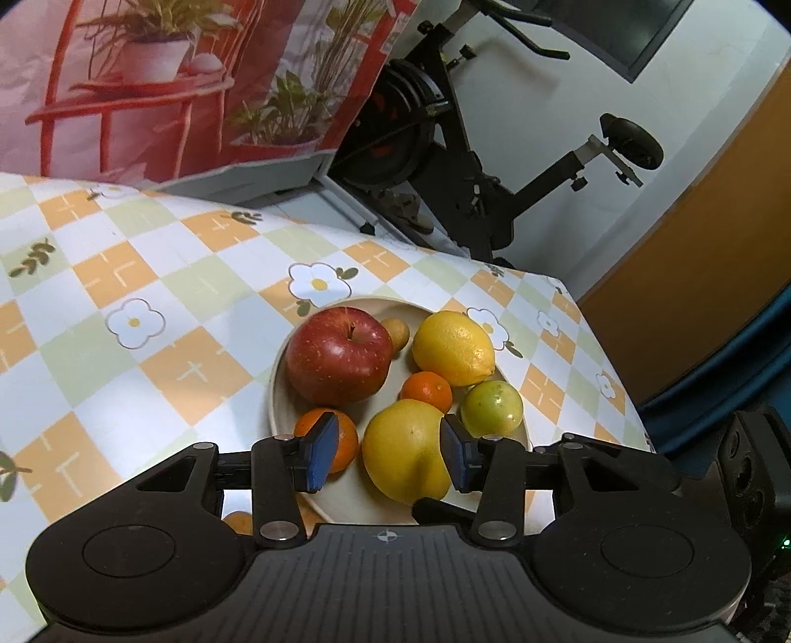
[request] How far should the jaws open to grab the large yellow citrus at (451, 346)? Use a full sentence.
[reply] The large yellow citrus at (451, 346) is approximately 65 mm in width.
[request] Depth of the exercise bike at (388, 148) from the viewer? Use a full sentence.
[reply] The scene depth at the exercise bike at (388, 148) is 1147 mm.
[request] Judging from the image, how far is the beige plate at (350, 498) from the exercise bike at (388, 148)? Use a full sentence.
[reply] The straight-line distance between the beige plate at (350, 498) and the exercise bike at (388, 148) is 1196 mm.
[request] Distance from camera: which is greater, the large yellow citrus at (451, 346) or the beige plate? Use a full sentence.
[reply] Between the large yellow citrus at (451, 346) and the beige plate, the one lying at greater depth is the large yellow citrus.
